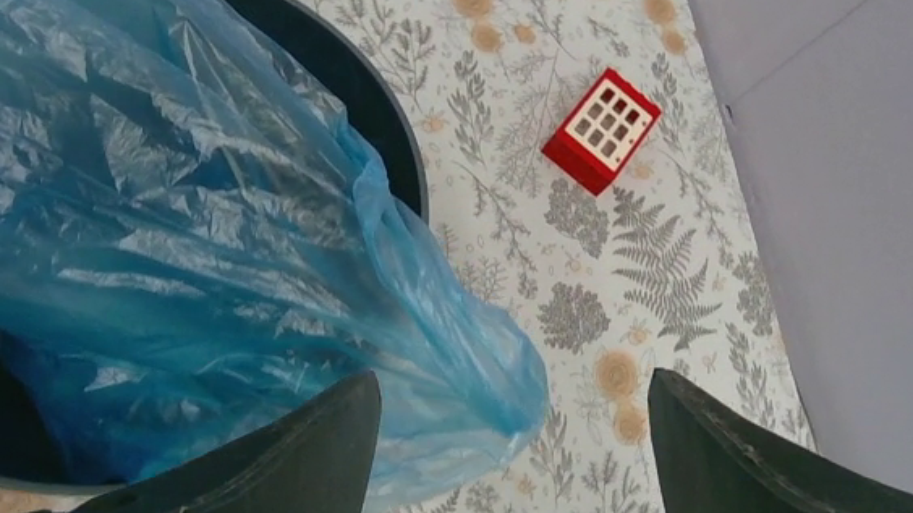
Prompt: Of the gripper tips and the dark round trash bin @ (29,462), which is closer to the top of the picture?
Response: The gripper tips

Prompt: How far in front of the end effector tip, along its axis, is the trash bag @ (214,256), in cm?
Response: 3.2 cm

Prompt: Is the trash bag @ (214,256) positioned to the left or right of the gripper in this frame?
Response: Left

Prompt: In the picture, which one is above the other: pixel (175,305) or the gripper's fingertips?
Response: Pixel (175,305)

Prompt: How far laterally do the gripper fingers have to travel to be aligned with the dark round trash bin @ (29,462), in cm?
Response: Left 15.9 cm

